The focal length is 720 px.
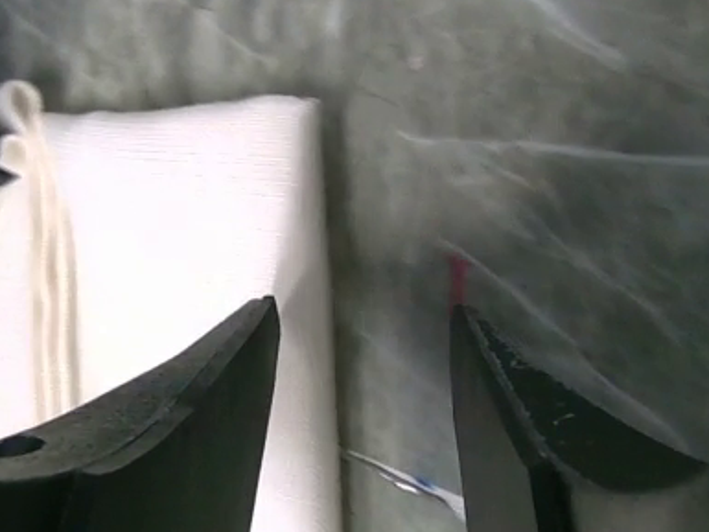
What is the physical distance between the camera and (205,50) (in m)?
0.182

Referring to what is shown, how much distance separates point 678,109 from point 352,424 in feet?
0.329

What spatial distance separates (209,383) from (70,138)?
12.8 centimetres

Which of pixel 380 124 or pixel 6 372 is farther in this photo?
pixel 6 372

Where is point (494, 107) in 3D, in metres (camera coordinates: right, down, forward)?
(0.028, -0.032, 0.143)

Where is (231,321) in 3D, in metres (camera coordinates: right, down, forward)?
(-0.022, 0.010, 0.132)

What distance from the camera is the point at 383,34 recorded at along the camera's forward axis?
0.505 ft

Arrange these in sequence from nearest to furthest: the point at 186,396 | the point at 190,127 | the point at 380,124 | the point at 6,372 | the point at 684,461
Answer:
the point at 684,461
the point at 186,396
the point at 380,124
the point at 190,127
the point at 6,372

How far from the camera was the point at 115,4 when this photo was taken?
0.197 metres

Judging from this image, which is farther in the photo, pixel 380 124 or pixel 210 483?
pixel 380 124

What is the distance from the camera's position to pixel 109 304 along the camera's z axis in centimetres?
20.7

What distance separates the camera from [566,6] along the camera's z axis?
0.434 ft

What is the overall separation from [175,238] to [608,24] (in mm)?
117

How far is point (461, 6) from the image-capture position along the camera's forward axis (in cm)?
14.4

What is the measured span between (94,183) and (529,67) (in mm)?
124

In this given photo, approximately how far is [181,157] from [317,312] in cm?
5.4

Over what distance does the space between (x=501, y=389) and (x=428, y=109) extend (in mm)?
73

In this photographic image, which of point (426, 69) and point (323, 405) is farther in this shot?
point (323, 405)

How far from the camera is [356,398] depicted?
172 millimetres

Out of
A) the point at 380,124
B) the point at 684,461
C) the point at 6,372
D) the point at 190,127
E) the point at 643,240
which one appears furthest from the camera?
the point at 6,372

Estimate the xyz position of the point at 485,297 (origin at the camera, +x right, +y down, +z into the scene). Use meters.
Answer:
(0.027, 0.007, 0.150)

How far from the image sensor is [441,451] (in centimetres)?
16.1

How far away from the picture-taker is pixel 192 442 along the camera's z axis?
92 millimetres
